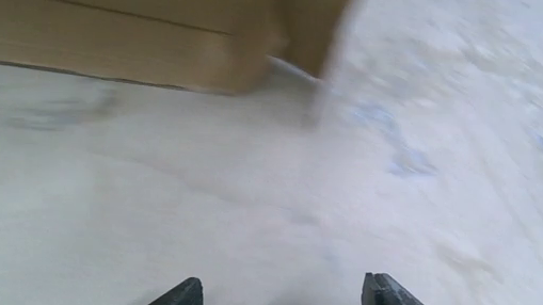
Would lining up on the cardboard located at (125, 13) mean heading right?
No
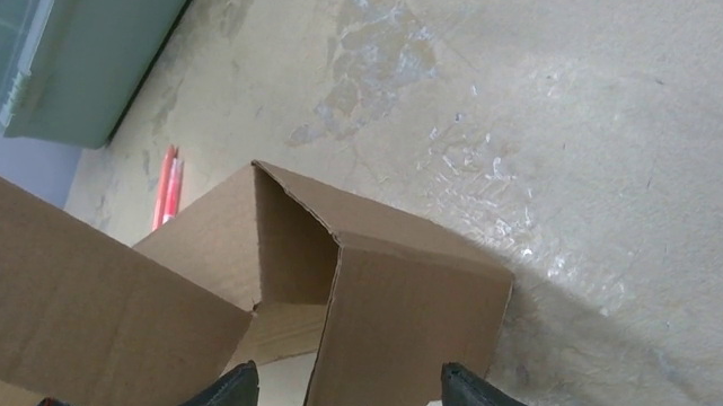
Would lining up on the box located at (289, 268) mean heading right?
No
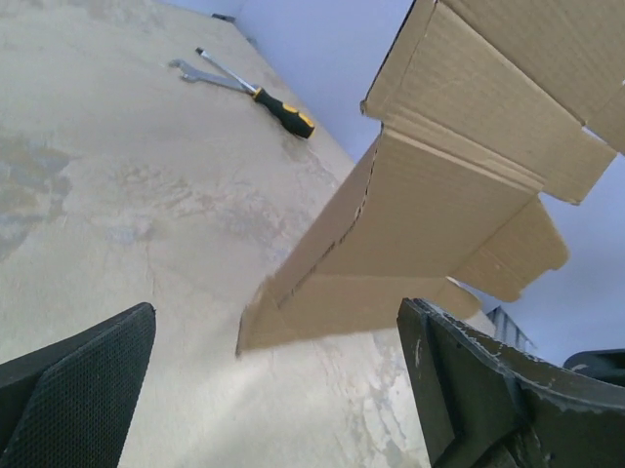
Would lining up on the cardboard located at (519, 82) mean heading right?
Yes
